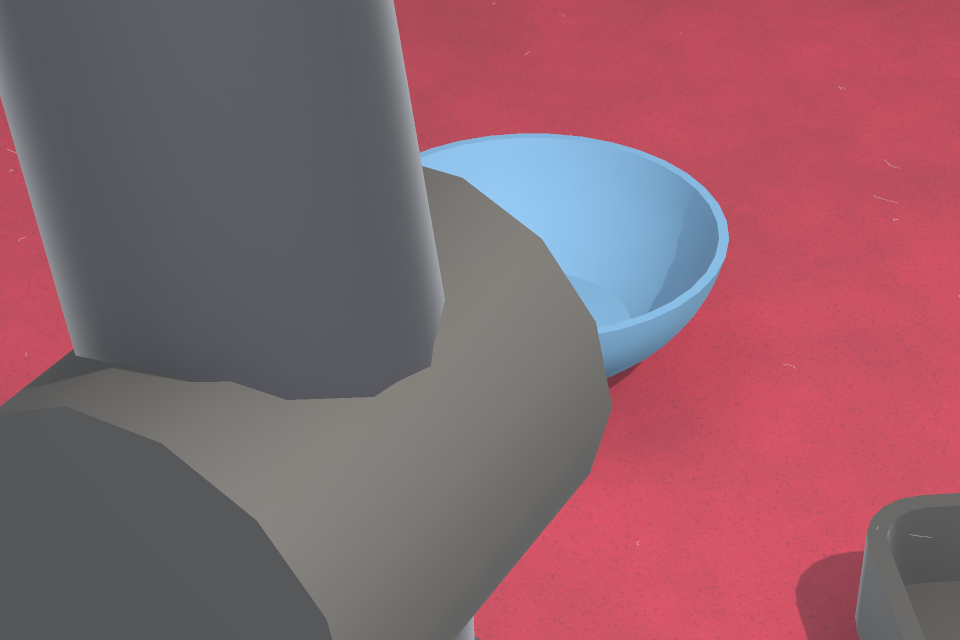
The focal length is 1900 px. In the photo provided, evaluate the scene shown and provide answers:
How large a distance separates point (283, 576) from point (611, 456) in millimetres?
261

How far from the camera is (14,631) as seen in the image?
34.8 cm

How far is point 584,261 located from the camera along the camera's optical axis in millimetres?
621

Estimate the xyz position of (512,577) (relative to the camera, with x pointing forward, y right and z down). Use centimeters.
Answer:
(50.8, 0.9, 6.9)

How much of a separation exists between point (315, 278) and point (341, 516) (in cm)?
3.9

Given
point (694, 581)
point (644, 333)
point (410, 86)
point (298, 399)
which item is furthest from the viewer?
point (410, 86)

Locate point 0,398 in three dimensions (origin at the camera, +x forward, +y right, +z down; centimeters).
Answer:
(57.6, -14.5, 2.4)

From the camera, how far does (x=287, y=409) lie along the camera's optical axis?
0.311 m

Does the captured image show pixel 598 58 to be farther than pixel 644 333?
Yes

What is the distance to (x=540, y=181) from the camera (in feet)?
2.056

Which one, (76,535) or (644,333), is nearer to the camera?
(76,535)

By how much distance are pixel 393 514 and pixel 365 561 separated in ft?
0.035

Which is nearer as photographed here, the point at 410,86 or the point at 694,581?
the point at 694,581

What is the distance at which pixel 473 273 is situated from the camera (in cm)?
34.8

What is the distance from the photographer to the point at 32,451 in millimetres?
316

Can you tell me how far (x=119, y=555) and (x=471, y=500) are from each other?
0.200 ft

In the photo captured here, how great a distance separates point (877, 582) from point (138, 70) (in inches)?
10.14

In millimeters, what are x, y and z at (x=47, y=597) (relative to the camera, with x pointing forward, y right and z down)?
(336, -76, 49)

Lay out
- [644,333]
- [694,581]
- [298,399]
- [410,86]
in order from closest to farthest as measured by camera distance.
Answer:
1. [298,399]
2. [694,581]
3. [644,333]
4. [410,86]

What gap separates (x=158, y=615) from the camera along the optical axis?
0.321 m

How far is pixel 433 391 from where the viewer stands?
329 mm

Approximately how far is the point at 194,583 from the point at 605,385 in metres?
0.097

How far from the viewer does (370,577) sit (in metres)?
0.308
